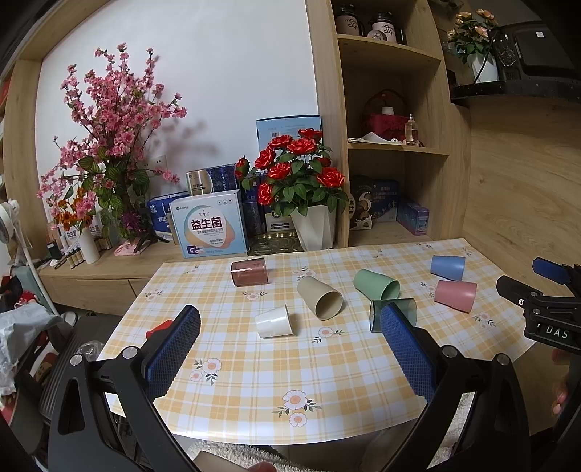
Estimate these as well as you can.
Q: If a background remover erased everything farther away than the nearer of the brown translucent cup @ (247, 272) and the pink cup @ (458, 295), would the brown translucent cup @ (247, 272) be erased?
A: Yes
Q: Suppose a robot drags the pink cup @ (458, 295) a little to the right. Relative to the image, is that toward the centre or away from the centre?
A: Away from the centre
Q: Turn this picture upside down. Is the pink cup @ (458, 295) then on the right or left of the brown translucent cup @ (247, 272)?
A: Left
